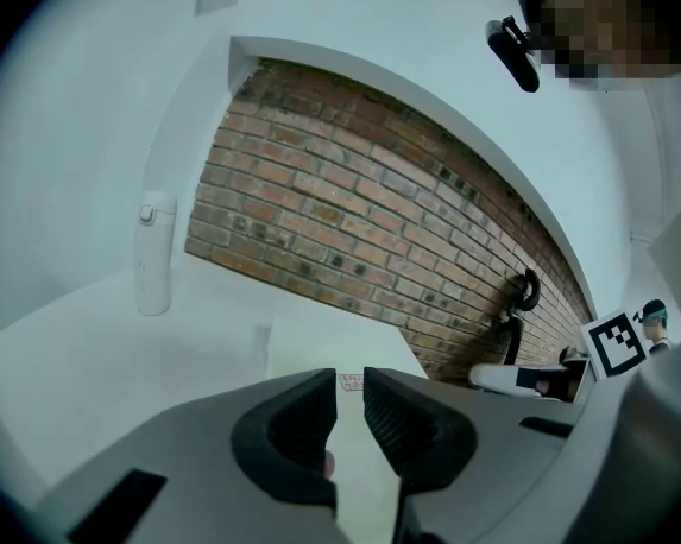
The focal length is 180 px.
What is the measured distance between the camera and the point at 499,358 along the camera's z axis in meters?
0.793

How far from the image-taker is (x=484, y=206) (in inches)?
22.39

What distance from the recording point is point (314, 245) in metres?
0.563

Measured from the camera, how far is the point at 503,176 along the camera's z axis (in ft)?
1.586

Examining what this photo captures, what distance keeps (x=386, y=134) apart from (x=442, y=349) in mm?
899

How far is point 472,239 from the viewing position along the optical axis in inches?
23.54

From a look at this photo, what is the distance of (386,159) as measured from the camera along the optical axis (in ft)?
1.683

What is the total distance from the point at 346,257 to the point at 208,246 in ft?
1.537

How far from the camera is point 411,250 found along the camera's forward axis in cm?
59.1

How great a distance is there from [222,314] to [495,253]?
988mm

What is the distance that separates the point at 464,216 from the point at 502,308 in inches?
21.21

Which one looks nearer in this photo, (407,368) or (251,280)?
(407,368)

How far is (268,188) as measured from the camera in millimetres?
511

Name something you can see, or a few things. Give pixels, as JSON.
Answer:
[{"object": "board", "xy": [315, 345]}]

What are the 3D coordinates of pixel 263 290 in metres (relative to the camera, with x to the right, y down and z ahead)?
(-0.242, 0.056, 0.540)

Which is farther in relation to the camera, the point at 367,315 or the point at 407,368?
the point at 367,315

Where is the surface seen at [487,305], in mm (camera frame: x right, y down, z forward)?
(690, 153, 682)
